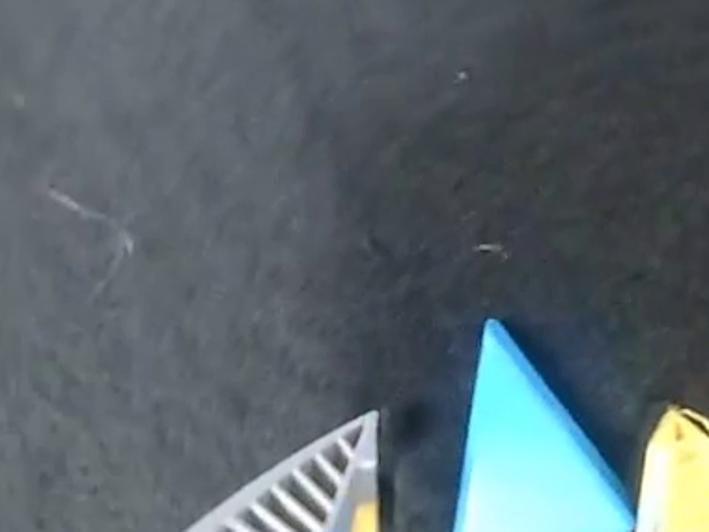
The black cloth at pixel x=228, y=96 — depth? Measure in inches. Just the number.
4.2
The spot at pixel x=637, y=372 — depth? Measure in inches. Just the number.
4.0
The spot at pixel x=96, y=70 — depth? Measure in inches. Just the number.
4.4
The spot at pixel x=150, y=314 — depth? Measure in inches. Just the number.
4.4
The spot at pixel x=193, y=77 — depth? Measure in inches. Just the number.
4.3
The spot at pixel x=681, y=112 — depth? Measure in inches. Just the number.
3.6
